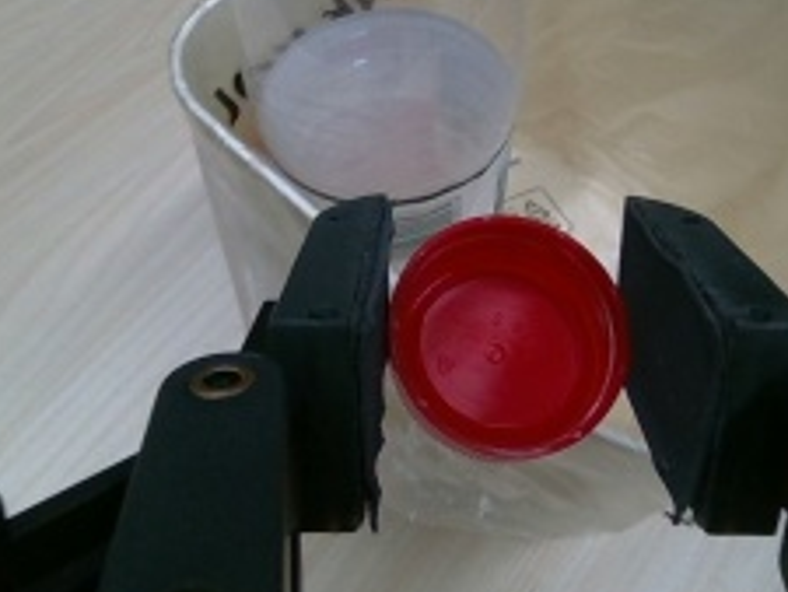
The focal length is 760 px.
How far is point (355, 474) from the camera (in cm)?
7.8
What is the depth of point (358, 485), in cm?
7.9
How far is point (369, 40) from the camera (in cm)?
14.5
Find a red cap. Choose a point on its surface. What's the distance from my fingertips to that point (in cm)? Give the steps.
Where the fingertips would meet: pixel (506, 274), depth ≈ 11.4 cm
Red cap: pixel (506, 303), depth ≈ 9.7 cm
Ahead = object depth − fingertip depth = 9.7 − 11.4 = -1.7 cm
Right of the fingertips ≈ -0.1 cm
Down from the fingertips ≈ 0.3 cm
Distance = √(ahead² + right² + down²) = √((-1.7)² + (-0.1)² + 0.3²) = 1.7 cm
